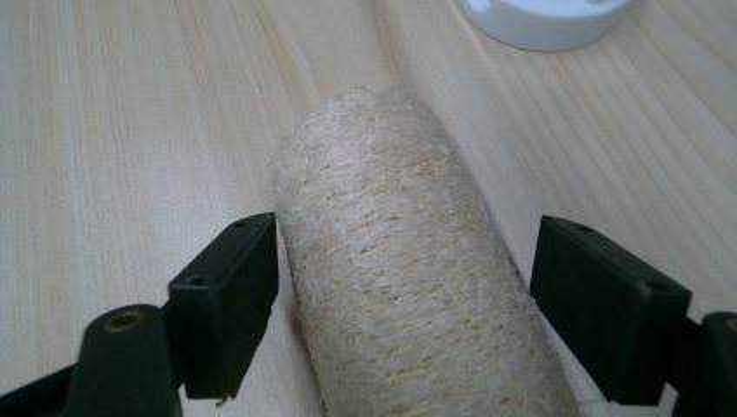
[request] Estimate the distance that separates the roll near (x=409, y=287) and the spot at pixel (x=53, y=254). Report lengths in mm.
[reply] 120 mm
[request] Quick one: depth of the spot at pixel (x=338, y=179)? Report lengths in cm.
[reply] 7.5 cm
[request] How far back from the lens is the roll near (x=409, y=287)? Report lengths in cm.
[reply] 6.6 cm
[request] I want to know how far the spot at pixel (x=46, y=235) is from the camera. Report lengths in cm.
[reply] 12.1 cm
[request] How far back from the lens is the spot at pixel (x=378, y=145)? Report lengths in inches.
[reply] 3.0 in
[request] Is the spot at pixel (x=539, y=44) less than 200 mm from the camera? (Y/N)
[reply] Y
